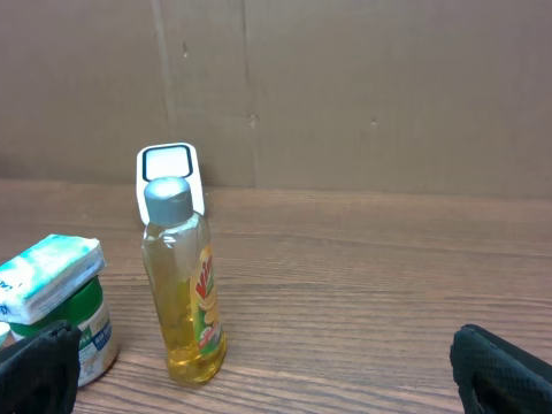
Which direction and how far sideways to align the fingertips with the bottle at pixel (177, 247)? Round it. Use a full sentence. The off-center distance of the bottle from the gripper centerline is 0.07m left.
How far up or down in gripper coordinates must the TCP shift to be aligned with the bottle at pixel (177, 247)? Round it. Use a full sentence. The gripper's vertical error to the bottle at pixel (177, 247), expressed in its own frame, is 0.06m down.
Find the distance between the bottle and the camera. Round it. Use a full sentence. In camera coordinates, the bottle has a depth of 0.25m.
